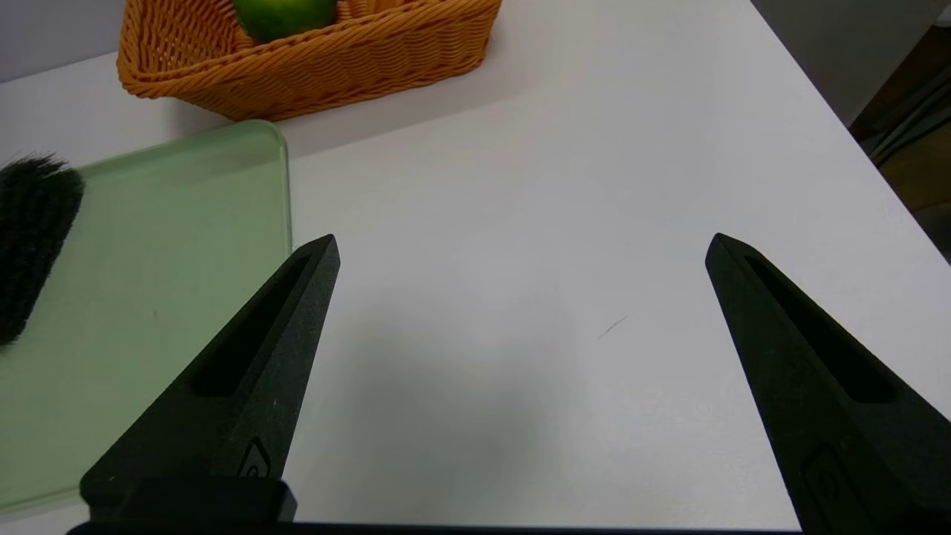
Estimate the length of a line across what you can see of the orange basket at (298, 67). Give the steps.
True size ≈ 26.9 cm
Edge pixels: (116, 60), (483, 60)
Size in the image = 483 - 116 = 367 px
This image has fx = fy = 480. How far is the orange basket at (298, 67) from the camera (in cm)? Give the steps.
Distance from the camera = focal length × true size / size in the image = 480 × 26.9 / 367 = 35.2 cm
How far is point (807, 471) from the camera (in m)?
0.079
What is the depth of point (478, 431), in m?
0.281
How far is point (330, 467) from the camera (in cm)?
28.4
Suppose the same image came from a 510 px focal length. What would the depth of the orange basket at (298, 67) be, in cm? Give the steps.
Distance from the camera = focal length × true size / size in the image = 510 × 26.9 / 367 = 37.4 cm
